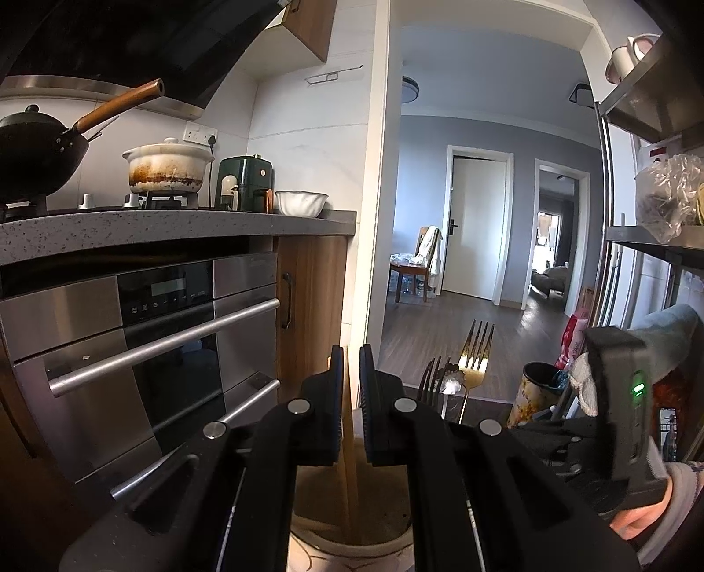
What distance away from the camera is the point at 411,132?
318.4 centimetres

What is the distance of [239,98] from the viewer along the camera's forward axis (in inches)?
37.90

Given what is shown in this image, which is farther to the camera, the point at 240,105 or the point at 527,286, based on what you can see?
the point at 527,286

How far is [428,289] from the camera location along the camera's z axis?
3.371 m

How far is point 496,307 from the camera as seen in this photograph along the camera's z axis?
3.064 metres

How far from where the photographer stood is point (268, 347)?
0.643 meters

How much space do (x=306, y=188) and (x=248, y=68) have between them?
71.9 cm

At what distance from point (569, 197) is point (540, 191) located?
51.5 centimetres

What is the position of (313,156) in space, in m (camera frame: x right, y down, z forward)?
(-0.140, -0.539, 1.004)

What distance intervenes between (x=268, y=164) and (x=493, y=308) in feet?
9.846

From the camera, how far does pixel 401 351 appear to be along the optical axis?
69.36 inches

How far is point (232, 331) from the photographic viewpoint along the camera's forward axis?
1.694 ft

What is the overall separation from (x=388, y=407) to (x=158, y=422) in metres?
0.475

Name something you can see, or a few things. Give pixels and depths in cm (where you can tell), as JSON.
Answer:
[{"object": "metal rack", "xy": [651, 247]}, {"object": "cream ceramic cup", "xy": [350, 549]}, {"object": "grey counter", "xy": [132, 229], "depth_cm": 26.1}, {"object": "steel oven", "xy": [154, 352], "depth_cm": 30.3}]

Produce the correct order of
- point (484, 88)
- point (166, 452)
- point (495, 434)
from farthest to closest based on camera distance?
1. point (484, 88)
2. point (166, 452)
3. point (495, 434)

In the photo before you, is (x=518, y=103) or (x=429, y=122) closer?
(x=518, y=103)

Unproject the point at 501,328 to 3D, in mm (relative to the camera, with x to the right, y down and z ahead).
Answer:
(1498, 386, 2327)

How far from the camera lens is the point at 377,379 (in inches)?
3.71
